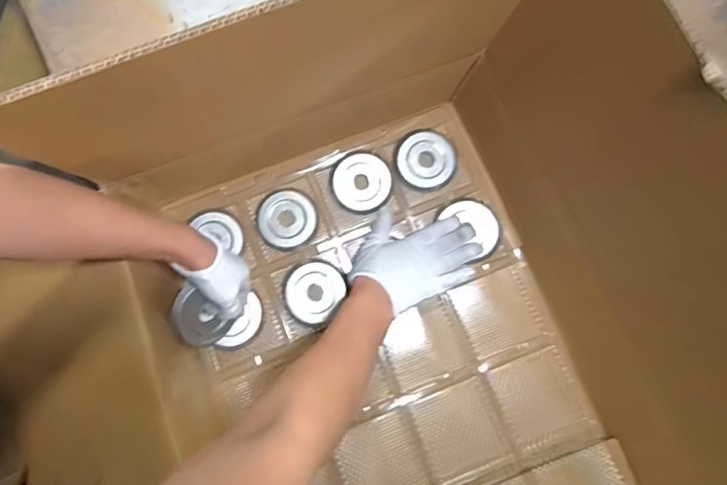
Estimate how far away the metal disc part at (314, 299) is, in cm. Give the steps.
Edges: (331, 263), (295, 319)
Actual size ≈ 8.4 cm
Apparent size = √((331 − 295)² + (319 − 263)²) = 67 px
Focal length ≈ 460 px
Distance from the camera = focal length × actual size ÷ apparent size = 460 × 8.4 ÷ 67 = 57.7 cm
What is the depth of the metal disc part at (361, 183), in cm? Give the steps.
Edges: (329, 183), (393, 183)
Actual size ≈ 8.3 cm
Apparent size = 393 − 329 = 64 px
Distance from the camera = focal length × actual size ÷ apparent size = 460 × 8.3 ÷ 64 = 59.7 cm
